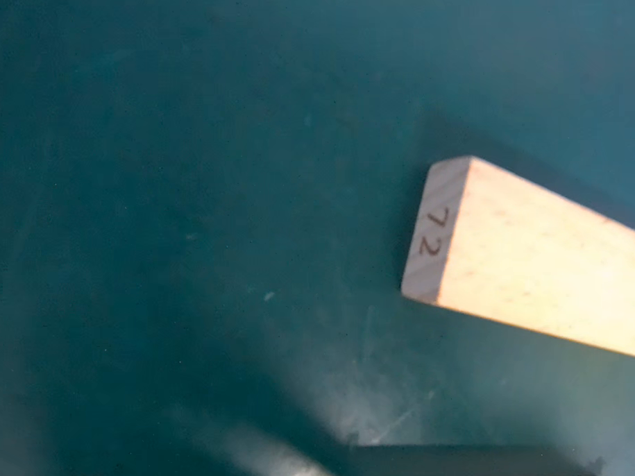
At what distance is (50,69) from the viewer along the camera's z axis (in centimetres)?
7.6

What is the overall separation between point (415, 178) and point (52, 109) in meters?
0.058

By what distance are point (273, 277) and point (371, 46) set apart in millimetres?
42

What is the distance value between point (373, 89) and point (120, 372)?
62mm

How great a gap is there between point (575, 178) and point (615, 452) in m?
0.074

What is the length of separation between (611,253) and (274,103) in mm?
71

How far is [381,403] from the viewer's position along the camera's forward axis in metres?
0.092

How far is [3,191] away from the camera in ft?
0.245

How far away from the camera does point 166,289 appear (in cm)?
8.1

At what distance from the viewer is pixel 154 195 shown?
0.262ft

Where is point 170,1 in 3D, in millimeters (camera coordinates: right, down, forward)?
(-20, -31, 80)

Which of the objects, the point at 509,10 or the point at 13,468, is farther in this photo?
the point at 509,10

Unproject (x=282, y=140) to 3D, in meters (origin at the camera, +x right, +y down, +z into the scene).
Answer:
(-0.005, -0.014, 0.085)

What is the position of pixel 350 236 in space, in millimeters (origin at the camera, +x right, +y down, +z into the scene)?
(7, 0, 89)

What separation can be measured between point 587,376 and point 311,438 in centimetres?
7.4

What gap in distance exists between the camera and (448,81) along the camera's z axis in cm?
9.3

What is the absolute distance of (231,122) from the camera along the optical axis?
0.083m

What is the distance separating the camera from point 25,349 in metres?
0.075

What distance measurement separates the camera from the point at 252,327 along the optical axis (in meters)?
0.084
